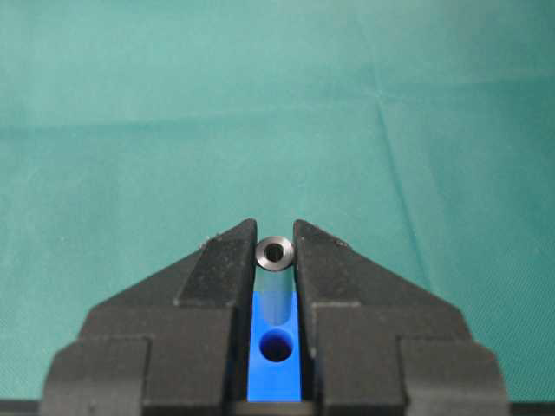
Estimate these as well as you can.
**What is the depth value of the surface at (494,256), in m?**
It's 0.295 m away.

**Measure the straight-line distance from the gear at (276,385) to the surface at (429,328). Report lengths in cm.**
~13.9 cm

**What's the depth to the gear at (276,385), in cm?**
The camera is 21.7 cm from the gear at (276,385).

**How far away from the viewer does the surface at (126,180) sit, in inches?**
I'd say 12.6 in.

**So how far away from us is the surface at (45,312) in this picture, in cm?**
It's roughly 27.9 cm from the lens.

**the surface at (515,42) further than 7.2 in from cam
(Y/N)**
Y

